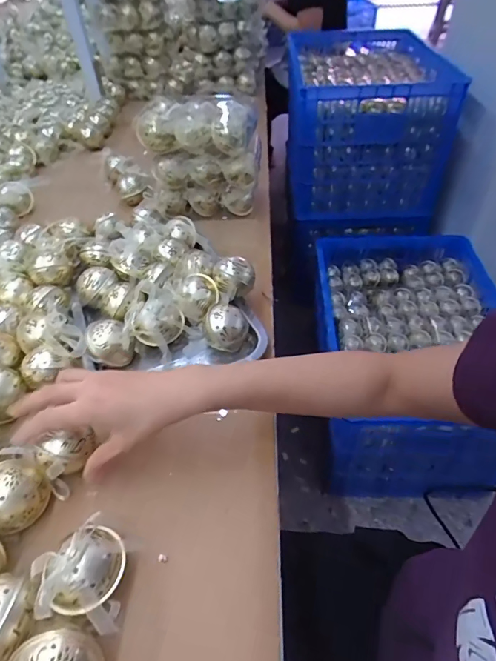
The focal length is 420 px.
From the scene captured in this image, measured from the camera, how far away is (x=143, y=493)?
393 millimetres

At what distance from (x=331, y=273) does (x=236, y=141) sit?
0.749 meters

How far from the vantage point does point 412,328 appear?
112.5 cm

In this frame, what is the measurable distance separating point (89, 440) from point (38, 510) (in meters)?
0.069

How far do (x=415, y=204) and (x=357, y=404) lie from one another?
1256mm

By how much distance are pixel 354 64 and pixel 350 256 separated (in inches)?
32.78

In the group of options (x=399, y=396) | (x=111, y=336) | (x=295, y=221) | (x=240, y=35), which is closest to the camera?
(x=399, y=396)

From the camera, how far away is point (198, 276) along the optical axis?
538 millimetres

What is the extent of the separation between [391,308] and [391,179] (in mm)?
488

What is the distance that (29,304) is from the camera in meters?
0.527

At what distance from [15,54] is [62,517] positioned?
1451mm

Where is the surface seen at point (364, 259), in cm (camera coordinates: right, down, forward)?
(37.8, -22.9, 133.3)

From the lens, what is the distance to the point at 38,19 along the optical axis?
140.5 centimetres

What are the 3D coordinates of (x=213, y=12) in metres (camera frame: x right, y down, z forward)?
(-0.089, -0.822, 1.069)

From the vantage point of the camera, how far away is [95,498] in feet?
1.277

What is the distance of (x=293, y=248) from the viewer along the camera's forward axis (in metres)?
1.627

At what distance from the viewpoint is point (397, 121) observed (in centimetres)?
122.1

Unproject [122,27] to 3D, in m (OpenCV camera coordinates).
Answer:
(-0.320, -0.777, 1.068)

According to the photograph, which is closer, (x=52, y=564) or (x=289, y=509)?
(x=52, y=564)

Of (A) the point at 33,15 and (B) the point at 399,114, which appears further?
(A) the point at 33,15

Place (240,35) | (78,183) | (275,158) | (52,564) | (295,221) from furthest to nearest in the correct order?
(275,158) → (295,221) → (240,35) → (78,183) → (52,564)

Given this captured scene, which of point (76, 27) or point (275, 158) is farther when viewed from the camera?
point (275, 158)

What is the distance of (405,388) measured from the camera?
37.5cm
